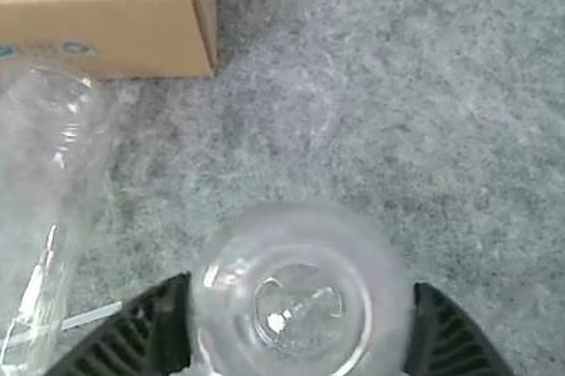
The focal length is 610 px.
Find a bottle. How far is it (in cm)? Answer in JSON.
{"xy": [301, 307], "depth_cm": 12.4}
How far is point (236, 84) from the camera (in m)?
0.206
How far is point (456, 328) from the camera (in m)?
0.114
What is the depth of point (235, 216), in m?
0.196
